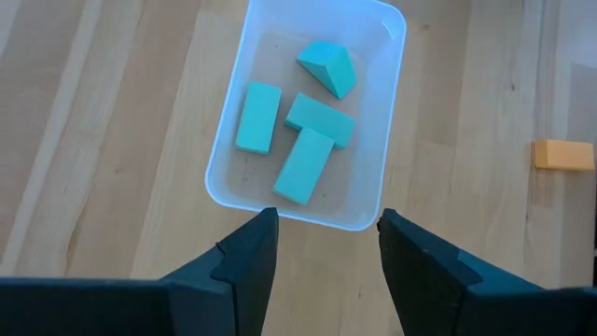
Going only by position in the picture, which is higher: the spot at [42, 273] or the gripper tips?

The gripper tips.

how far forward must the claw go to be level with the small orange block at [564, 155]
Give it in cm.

22.3 cm.

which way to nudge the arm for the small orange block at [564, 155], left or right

Right.

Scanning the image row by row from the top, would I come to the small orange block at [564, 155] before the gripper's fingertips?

Yes.

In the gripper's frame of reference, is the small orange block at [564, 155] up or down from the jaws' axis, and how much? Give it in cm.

4.1 cm down.

